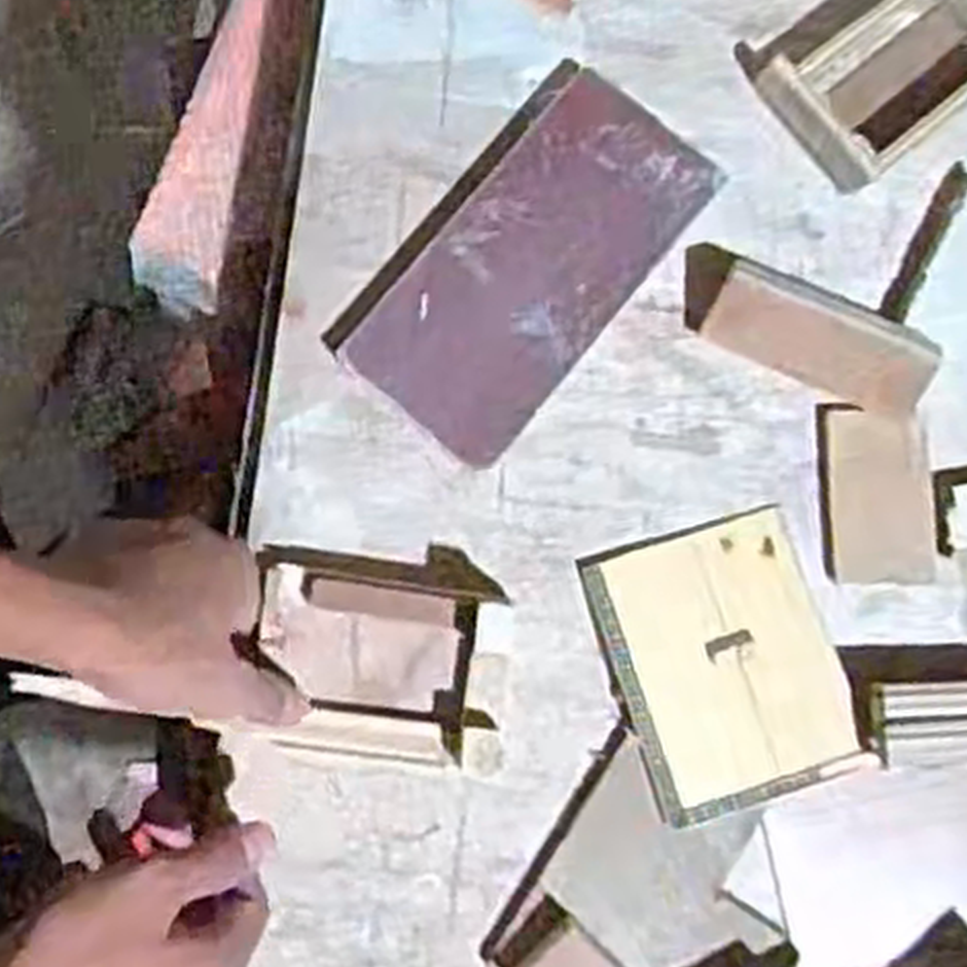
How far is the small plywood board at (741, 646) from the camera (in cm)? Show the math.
Edges: (673, 533), (777, 798)
True size ≈ 13.2 cm
Size in pixels = sqrt((777 - 673)^2 + (798 - 533)^2) = 285 px
Focal length ≈ 1300 px
Distance from the camera = focal length * true size / size in pixels = 1300 * 13.2 / 285 = 60.2 cm
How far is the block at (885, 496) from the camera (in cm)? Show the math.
Edges: (866, 411), (877, 586)
True size ≈ 8.4 cm
Size in pixels = sqrt((877 - 866)^2 + (586 - 411)^2) = 175 px
Distance from the camera = focal length * true size / size in pixels = 1300 * 8.4 / 175 = 62.4 cm
